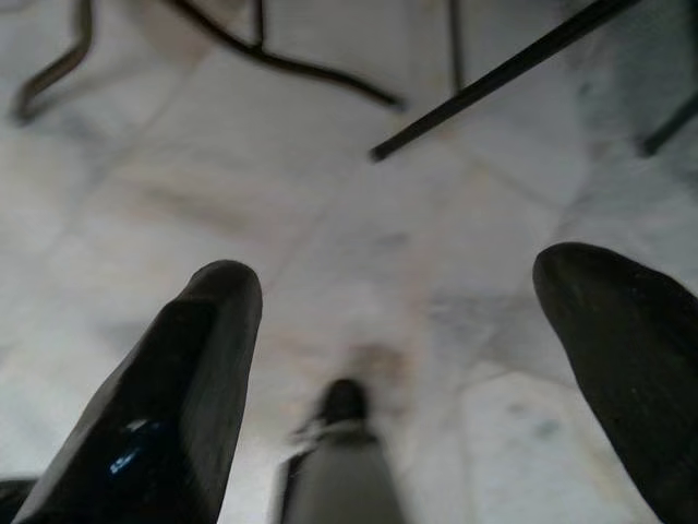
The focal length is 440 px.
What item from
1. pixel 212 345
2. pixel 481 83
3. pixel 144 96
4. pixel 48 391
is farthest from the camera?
pixel 144 96

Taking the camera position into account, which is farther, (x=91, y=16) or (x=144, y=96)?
(x=144, y=96)

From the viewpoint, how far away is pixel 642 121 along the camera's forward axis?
0.808 metres

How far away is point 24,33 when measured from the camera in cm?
78.2

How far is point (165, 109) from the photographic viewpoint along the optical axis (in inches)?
30.12

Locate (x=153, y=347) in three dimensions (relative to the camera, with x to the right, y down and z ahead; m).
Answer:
(-0.028, 0.013, 0.063)

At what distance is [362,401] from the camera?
2.048 feet

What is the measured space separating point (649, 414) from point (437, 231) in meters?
0.619

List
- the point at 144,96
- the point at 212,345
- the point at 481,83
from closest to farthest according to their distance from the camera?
the point at 212,345 → the point at 481,83 → the point at 144,96

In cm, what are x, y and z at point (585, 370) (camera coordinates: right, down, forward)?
(4.5, 2.2, 8.5)

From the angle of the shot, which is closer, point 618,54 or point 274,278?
point 274,278

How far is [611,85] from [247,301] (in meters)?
0.943

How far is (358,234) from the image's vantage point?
673mm

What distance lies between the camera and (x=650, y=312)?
0.219 ft

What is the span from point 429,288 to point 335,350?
0.165m

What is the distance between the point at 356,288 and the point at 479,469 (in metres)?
0.306

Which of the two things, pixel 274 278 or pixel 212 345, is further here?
pixel 274 278

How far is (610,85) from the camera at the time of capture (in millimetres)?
817

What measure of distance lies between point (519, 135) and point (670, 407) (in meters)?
0.784

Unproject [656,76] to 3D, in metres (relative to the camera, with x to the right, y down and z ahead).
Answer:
(0.567, -0.336, 0.824)

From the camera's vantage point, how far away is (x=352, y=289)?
2.161ft

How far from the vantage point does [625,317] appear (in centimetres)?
7.1

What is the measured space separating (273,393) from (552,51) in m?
0.539
